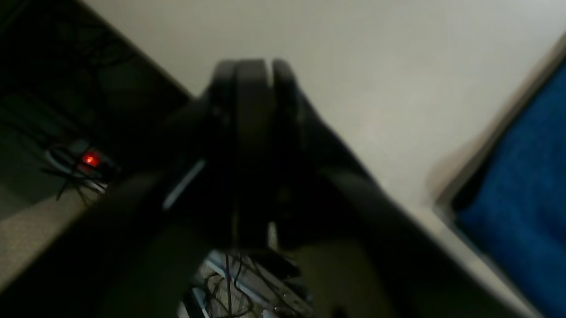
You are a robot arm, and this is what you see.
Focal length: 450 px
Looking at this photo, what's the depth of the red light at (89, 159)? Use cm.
78.8 centimeters
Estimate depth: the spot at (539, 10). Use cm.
21.6 centimeters
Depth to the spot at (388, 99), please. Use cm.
19.9 centimeters
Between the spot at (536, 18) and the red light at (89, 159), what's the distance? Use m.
0.741 meters
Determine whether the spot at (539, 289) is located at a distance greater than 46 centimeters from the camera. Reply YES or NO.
NO
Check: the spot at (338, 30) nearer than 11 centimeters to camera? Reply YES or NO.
NO
